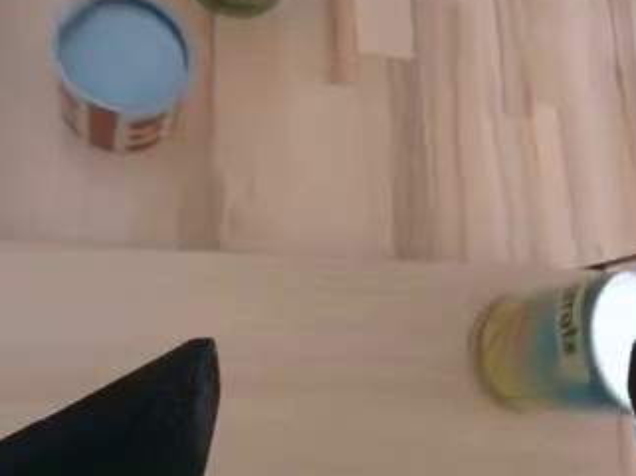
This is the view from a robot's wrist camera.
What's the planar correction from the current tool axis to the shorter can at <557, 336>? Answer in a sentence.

The sideways and vertical offset from the gripper's axis to the shorter can at <557, 336> is 2.9 inches to the right and 3.3 inches down.

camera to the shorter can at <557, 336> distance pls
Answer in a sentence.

Judging by eye, the shorter can at <557, 336> is 11.6 inches from the camera.

